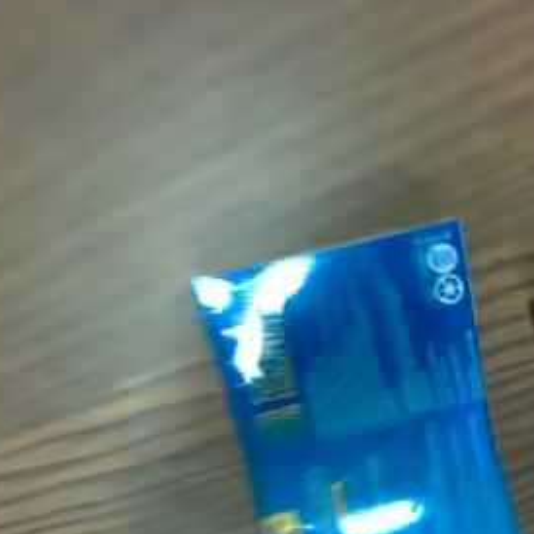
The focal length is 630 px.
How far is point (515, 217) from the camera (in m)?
0.213
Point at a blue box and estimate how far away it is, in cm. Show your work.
Position in the image: (342, 330)
Edge pixels: (242, 446), (484, 392)
Apparent size = √((484 − 242)² + (446 − 392)²) = 248 px
Real size ≈ 7.5 cm
Depth = focal length × real size ÷ apparent size = 630 × 7.5 ÷ 248 = 19.1 cm
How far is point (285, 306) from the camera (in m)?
0.192
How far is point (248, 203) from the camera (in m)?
0.218
